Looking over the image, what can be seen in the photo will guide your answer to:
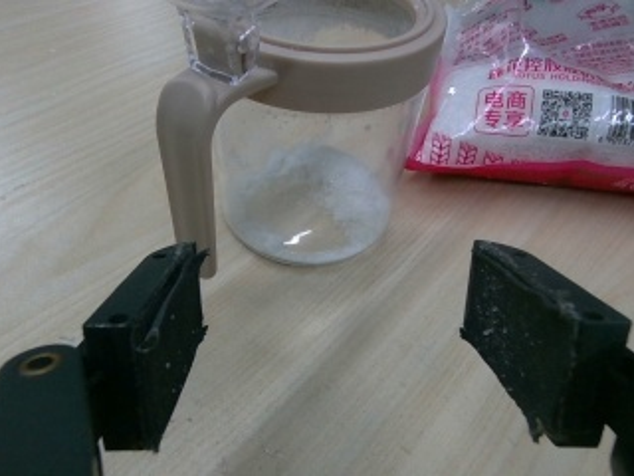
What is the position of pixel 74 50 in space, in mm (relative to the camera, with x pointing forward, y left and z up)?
(293, 170, 131)

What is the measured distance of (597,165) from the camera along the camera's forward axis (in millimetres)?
206

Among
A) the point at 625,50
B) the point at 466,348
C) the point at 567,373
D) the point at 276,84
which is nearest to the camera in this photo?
the point at 567,373

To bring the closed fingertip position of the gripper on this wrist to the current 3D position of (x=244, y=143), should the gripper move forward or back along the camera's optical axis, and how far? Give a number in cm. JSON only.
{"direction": "forward", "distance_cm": 2.8}

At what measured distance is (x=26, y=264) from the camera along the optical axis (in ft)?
0.571

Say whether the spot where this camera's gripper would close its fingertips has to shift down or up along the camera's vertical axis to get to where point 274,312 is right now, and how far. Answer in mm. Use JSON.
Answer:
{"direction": "down", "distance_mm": 22}

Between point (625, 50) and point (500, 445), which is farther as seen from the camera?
point (625, 50)

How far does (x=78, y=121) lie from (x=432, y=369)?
0.227 meters

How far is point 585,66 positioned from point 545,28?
0.049 meters

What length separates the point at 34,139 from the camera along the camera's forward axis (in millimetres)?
226

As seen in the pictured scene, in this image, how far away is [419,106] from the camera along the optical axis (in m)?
0.146

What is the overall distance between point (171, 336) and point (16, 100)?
252 mm

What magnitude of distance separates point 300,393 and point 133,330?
0.094 m

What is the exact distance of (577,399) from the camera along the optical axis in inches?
2.69

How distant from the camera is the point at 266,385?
14.9 cm

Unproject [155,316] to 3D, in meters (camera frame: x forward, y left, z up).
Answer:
(0.073, 0.028, -0.014)

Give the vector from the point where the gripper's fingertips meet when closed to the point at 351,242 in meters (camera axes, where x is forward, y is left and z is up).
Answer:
(0.066, -0.009, 0.005)

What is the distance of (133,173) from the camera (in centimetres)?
21.5

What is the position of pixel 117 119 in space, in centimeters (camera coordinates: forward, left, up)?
(24.3, 11.5, 6.8)

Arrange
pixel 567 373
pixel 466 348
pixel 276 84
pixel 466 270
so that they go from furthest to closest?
pixel 466 270 > pixel 466 348 > pixel 276 84 > pixel 567 373

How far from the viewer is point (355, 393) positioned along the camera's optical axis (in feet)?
0.490

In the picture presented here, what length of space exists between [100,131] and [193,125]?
15.9cm

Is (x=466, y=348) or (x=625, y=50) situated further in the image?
(x=625, y=50)

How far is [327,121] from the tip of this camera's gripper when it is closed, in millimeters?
44

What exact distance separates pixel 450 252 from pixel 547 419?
0.127 meters

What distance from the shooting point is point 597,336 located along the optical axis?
64 millimetres

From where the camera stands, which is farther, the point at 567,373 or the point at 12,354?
the point at 12,354
